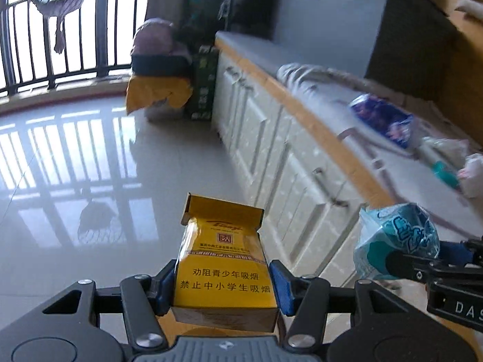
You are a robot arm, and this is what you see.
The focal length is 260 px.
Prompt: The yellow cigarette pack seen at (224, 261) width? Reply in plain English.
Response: Side to side, the width of the yellow cigarette pack seen at (224, 261) is about 1.9 inches.

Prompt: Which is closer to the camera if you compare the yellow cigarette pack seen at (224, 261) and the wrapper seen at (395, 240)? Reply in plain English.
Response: Between the yellow cigarette pack seen at (224, 261) and the wrapper seen at (395, 240), the one closer to the camera is the yellow cigarette pack.

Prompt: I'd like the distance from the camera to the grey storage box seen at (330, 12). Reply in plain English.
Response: In camera coordinates, the grey storage box seen at (330, 12) has a depth of 23.4 inches.

